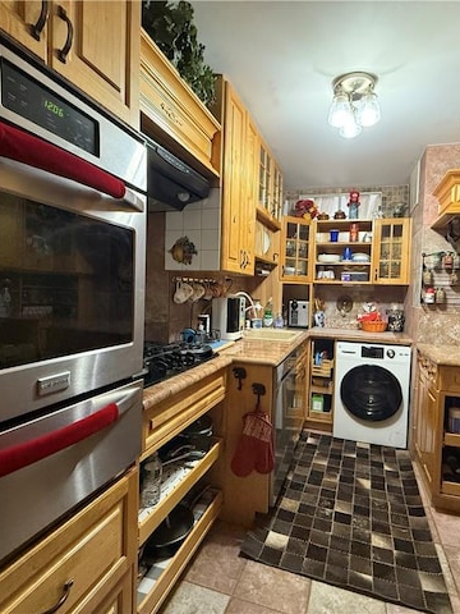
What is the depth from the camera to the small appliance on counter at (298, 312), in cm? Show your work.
Edge pixels: (298, 299), (298, 328)
Real size parallel to the image plane ≈ 28.7 cm
Size in the image = 328 - 299 = 29 px
Focal length ≈ 330 px
Depth = focal length * real size / size in the image = 330 * 28.7 / 29 = 326.6 cm
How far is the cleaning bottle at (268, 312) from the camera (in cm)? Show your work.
Edge pixels: (269, 297), (269, 327)
Real size parallel to the image plane ≈ 29.4 cm
Size in the image = 327 - 297 = 30 px
Depth = focal length * real size / size in the image = 330 * 29.4 / 30 = 323.4 cm
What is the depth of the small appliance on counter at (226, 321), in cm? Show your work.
Edge pixels: (228, 296), (228, 340)
Real size parallel to the image plane ≈ 30.6 cm
Size in the image = 340 - 296 = 44 px
Depth = focal length * real size / size in the image = 330 * 30.6 / 44 = 229.5 cm
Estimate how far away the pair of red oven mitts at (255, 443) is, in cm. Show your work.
Edge pixels: (252, 410), (252, 474)
Real size parallel to the image plane ≈ 32.3 cm
Size in the image = 474 - 410 = 64 px
Depth = focal length * real size / size in the image = 330 * 32.3 / 64 = 166.5 cm
